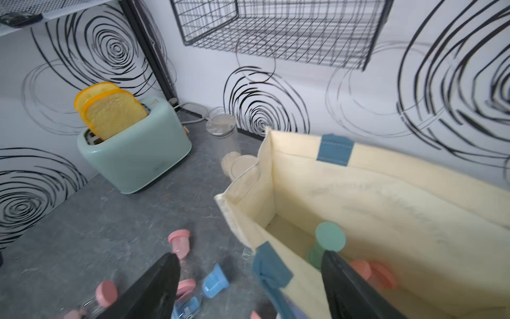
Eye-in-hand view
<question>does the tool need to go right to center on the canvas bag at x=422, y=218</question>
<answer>Yes.</answer>
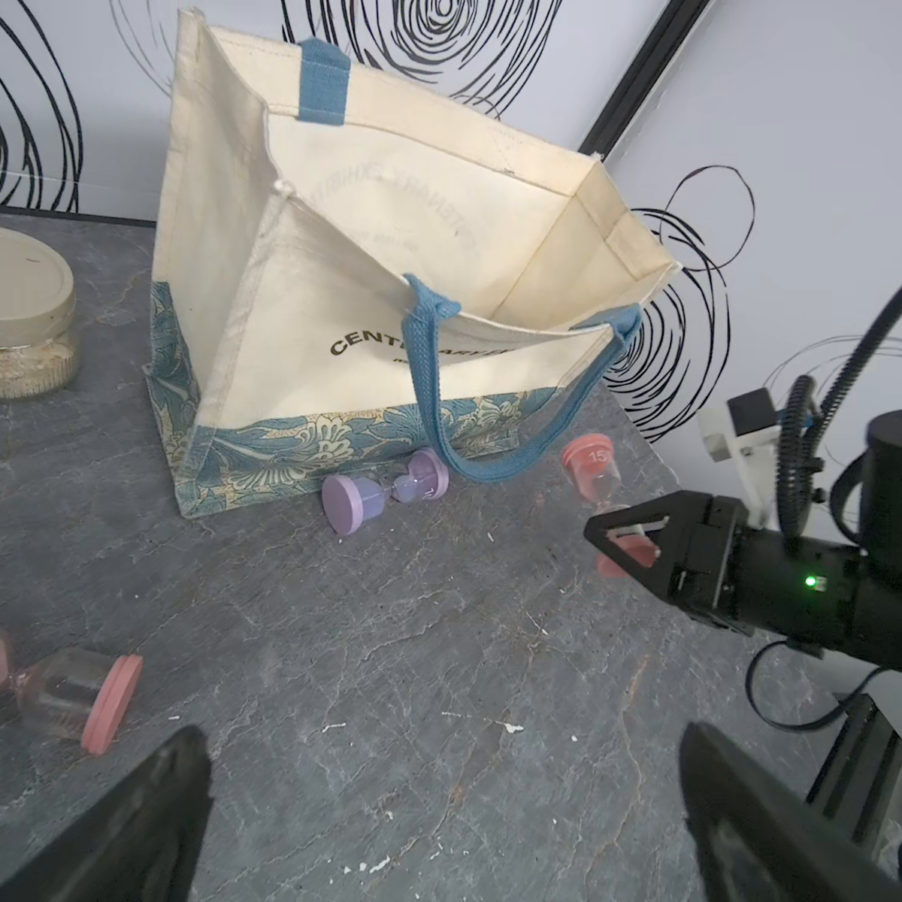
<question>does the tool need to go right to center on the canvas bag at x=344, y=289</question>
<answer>No.</answer>
